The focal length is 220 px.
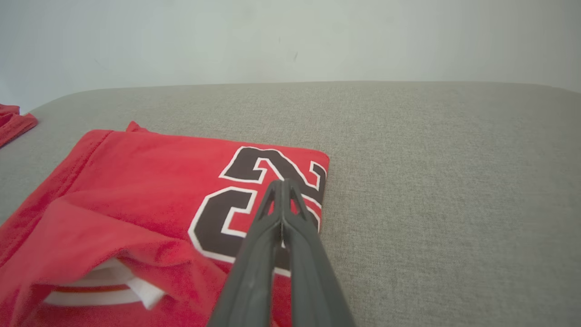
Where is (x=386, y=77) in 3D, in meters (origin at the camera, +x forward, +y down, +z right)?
(0.486, -0.225, 0.209)

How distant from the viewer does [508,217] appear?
0.147m

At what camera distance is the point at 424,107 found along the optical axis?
10.17 inches

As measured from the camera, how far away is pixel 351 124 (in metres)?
0.242

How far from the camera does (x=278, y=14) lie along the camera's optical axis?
0.454m

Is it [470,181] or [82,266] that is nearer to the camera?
[82,266]

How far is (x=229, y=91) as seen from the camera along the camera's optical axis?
1.194ft

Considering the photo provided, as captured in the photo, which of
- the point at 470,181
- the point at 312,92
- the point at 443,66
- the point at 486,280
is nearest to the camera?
the point at 486,280

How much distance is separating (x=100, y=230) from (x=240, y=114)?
204 mm

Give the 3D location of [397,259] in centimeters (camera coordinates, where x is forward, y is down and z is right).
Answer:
(13.7, 4.9, 6.6)

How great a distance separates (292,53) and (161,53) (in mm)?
343

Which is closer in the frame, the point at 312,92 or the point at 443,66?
the point at 312,92

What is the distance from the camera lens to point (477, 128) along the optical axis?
0.723 feet

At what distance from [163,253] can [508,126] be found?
12.64 inches

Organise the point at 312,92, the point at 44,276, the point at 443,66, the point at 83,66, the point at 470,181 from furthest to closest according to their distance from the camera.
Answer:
the point at 83,66 → the point at 443,66 → the point at 312,92 → the point at 470,181 → the point at 44,276

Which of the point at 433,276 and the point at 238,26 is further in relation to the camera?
the point at 238,26

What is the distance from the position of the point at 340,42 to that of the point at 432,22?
0.561ft

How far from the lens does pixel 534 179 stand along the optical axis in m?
0.168

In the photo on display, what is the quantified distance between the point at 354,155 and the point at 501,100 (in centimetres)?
22.2

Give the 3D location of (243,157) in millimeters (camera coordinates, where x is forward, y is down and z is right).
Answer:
(174, -18, -37)

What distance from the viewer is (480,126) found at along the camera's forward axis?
224mm

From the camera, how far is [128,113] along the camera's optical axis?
330 millimetres

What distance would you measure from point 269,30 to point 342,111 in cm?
33.7
